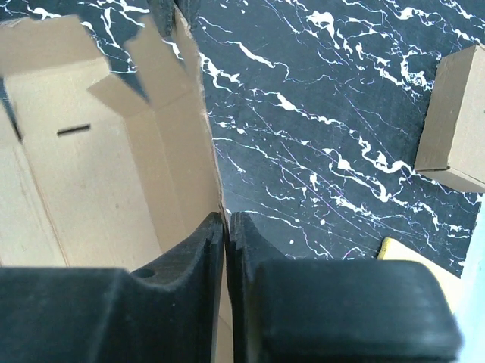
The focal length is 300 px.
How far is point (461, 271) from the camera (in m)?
0.444
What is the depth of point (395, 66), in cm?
41.5
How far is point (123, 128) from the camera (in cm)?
28.8
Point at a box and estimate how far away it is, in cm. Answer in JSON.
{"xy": [450, 158], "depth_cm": 37.6}
